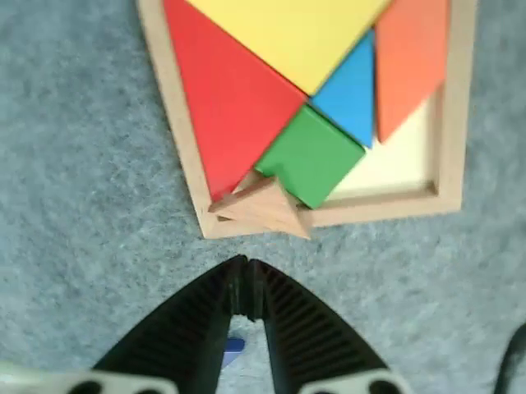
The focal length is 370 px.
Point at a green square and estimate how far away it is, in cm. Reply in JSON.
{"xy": [311, 156], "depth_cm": 16.0}
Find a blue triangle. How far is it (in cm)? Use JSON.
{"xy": [343, 98], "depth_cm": 14.8}
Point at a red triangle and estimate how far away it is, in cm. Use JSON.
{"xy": [242, 103], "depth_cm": 15.2}
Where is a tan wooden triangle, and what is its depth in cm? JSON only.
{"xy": [264, 204], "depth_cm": 16.8}
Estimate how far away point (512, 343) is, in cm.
21.4
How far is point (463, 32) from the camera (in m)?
0.137
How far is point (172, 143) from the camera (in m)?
0.171
